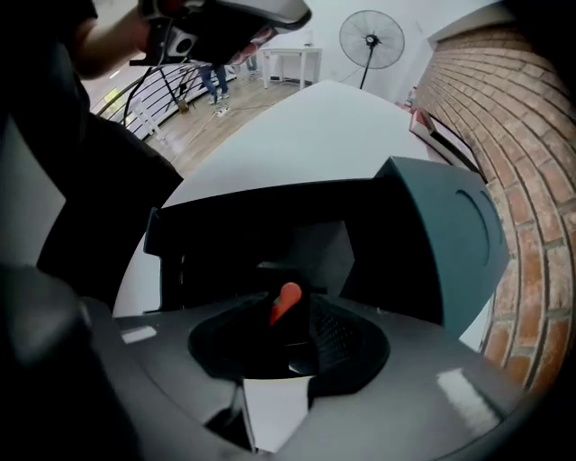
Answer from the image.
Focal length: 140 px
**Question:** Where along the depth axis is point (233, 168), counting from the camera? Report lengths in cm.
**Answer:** 16.6 centimeters

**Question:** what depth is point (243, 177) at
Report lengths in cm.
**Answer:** 16.1 centimeters

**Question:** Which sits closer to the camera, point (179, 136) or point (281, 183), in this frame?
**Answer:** point (281, 183)

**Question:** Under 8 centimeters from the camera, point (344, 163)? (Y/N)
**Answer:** N

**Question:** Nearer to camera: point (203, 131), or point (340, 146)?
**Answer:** point (340, 146)

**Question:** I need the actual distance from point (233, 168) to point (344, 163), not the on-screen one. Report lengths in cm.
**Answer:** 15.2 centimeters

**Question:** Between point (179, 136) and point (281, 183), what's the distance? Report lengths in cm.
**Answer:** 206.1 centimeters

